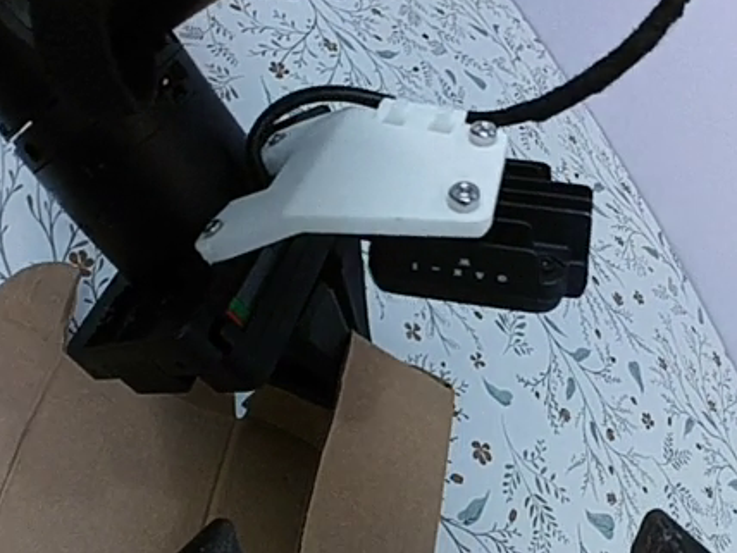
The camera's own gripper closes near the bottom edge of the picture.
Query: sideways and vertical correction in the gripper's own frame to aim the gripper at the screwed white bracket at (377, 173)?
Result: Shift 13 mm to the left and 46 mm up.
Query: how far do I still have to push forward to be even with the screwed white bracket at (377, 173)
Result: Around 67 mm to go.
